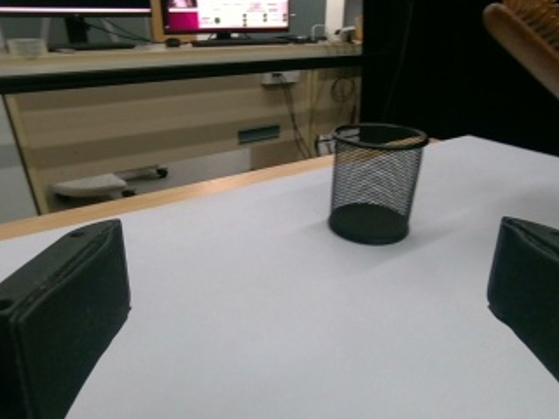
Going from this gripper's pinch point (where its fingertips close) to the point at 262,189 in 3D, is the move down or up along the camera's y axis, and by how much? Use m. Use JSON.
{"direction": "up", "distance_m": 0.033}

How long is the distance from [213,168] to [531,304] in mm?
2339

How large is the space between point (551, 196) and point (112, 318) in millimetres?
541

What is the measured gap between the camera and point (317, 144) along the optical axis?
185.6 cm

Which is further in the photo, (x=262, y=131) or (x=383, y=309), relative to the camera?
(x=262, y=131)

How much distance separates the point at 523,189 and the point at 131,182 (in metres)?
1.974

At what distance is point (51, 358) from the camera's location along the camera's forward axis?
6.0cm

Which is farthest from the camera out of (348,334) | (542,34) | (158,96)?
(158,96)

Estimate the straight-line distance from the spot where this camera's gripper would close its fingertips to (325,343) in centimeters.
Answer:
16.1

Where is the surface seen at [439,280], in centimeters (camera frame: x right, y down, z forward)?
(13.1, 5.8, 31.5)

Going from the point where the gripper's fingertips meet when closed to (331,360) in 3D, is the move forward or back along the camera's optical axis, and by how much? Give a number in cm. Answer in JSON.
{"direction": "forward", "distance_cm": 12.3}

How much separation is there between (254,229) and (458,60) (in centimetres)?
146.5

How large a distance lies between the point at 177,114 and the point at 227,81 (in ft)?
0.801

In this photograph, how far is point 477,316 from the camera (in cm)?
27.4

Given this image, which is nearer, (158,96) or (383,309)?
(383,309)

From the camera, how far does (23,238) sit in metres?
0.367

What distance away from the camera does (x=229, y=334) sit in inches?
10.03

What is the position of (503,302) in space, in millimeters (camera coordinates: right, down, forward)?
(51, 21, 89)

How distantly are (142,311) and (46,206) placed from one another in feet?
4.165

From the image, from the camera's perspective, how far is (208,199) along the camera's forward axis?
459 mm

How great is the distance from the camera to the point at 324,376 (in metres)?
0.225

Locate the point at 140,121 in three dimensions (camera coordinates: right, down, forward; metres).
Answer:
(-0.521, -0.330, 1.391)

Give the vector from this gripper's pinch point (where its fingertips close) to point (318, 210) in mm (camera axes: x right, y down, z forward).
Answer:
(38, -6, 320)

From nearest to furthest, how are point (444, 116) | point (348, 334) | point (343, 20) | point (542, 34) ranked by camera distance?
point (348, 334) → point (542, 34) → point (444, 116) → point (343, 20)

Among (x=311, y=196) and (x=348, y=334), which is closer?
(x=348, y=334)

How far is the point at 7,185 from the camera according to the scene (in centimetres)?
120.7

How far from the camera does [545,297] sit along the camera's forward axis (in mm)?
77
